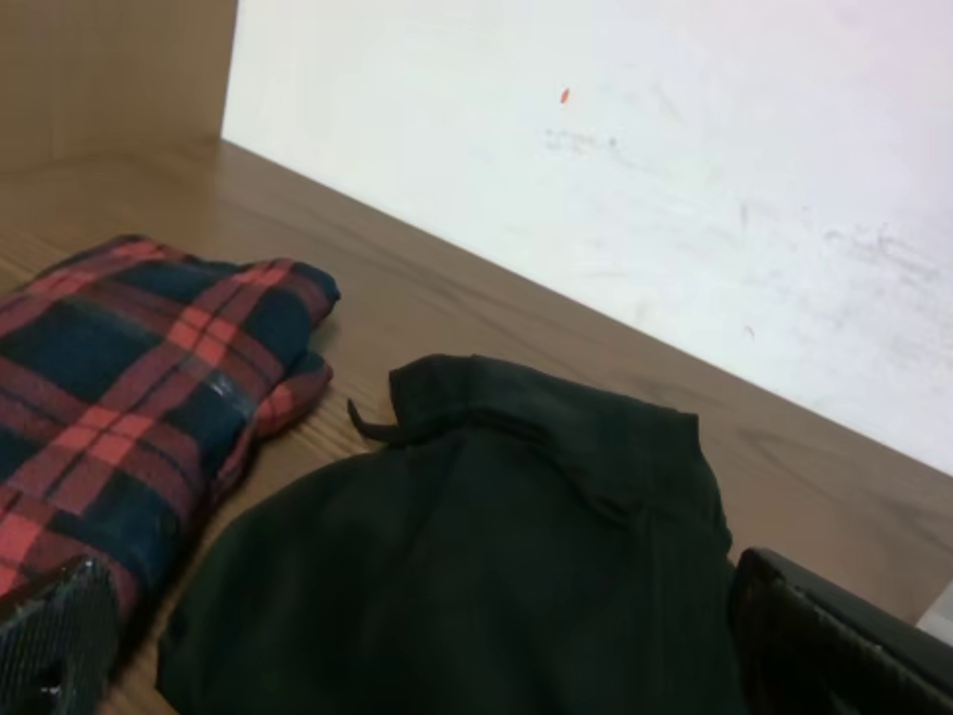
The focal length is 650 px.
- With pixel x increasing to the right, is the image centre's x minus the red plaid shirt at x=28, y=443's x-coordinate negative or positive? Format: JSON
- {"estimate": "positive"}
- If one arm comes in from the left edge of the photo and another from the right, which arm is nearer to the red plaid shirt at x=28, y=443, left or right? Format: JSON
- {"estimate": "left"}
